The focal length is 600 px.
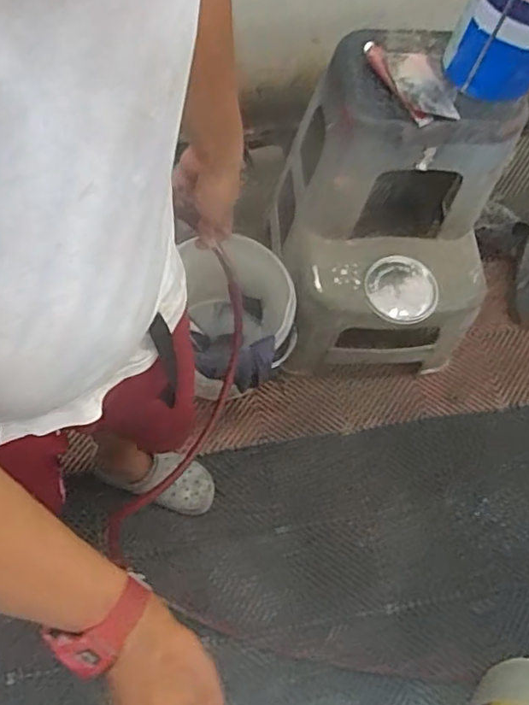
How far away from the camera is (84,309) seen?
0.385m

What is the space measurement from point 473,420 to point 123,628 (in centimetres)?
134.1

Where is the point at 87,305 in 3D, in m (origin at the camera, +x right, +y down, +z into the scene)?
(-0.116, -0.030, 0.385)

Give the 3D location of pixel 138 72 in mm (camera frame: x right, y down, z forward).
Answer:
(-61, -133, 285)

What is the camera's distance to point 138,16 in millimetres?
263

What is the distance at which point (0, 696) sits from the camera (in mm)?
1166

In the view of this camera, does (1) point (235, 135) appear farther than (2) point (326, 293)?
No

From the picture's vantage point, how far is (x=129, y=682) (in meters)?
0.404

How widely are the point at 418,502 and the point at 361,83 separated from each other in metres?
0.934

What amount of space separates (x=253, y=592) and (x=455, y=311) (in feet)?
2.456

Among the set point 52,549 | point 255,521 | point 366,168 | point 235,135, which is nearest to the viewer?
point 52,549

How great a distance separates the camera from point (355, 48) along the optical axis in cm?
109.0

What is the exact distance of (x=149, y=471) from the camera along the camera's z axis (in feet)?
4.325

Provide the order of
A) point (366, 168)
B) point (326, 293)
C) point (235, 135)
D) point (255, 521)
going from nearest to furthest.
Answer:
1. point (235, 135)
2. point (366, 168)
3. point (326, 293)
4. point (255, 521)

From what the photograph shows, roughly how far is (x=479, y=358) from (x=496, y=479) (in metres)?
0.305

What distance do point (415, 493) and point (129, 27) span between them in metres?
1.370

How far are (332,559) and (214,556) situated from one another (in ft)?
0.905

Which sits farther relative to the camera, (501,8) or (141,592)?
(501,8)

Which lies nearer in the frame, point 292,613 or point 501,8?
point 501,8

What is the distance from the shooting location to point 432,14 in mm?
1432

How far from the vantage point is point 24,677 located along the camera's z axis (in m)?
1.174

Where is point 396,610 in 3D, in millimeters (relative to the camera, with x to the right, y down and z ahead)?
(292, 578, 1365)

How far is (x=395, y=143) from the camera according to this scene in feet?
3.579
